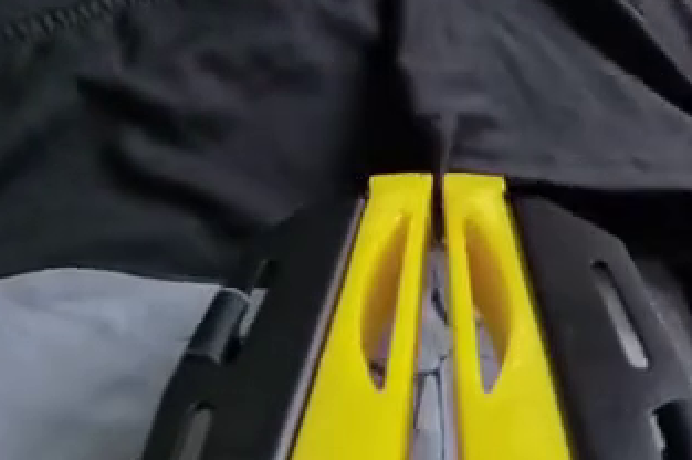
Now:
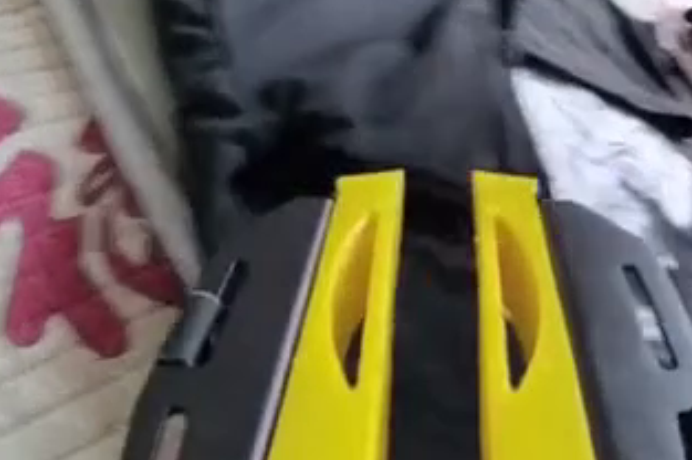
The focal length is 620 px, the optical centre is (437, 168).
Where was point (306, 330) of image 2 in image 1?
moved
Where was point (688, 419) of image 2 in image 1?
on the gripper
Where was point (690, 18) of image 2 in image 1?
out of view
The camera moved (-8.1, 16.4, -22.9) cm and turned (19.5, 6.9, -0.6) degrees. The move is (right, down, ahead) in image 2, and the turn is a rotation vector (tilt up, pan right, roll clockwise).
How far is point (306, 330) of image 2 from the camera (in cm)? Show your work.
In image 1: it moved, so can't triangulate
Estimated depth: about 8.6 cm
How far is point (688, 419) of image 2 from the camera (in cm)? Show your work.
In image 1: it moves with the camera, so can't triangulate
Estimated depth: about 7.3 cm
